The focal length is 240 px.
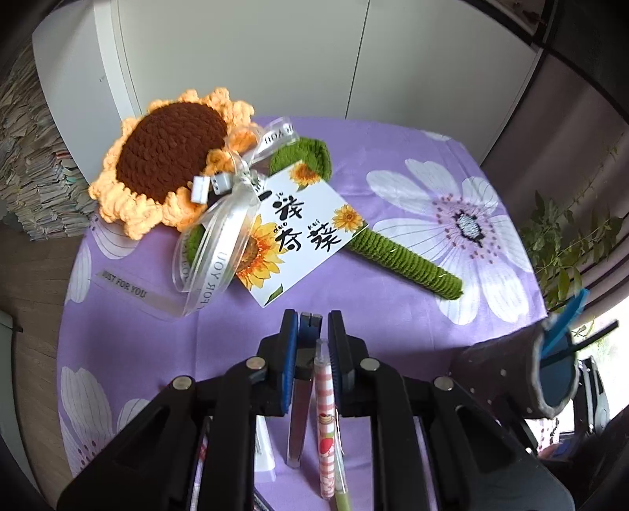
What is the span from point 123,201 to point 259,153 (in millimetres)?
141

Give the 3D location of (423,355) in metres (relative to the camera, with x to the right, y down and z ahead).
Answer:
(0.091, 0.082, 0.176)

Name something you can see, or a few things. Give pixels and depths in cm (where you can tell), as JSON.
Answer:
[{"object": "dark metallic pen", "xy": [302, 377], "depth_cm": 11.3}, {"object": "pen pot", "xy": [511, 377]}, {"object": "pink checked pen", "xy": [326, 416], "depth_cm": 10.6}, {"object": "crocheted sunflower", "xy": [169, 165], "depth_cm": 17.7}, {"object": "purple flowered tablecloth", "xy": [165, 342], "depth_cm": 15.9}]

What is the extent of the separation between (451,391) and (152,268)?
0.237 metres

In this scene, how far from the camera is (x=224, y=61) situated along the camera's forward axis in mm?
355

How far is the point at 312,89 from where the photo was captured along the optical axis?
0.454 metres

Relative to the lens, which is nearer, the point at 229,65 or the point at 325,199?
the point at 325,199

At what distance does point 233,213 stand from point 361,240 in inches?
4.06

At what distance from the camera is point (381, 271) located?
8.30 inches

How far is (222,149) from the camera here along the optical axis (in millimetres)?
200

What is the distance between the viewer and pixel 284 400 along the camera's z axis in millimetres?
70

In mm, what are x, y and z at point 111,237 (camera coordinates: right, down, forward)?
(-227, -21, 195)

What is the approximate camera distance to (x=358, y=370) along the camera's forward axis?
0.078 metres

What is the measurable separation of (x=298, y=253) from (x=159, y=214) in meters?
0.132

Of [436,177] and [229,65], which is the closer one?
[436,177]

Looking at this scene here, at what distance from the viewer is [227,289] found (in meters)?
0.188

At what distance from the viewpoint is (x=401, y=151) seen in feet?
1.017

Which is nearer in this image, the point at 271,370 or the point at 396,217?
the point at 271,370
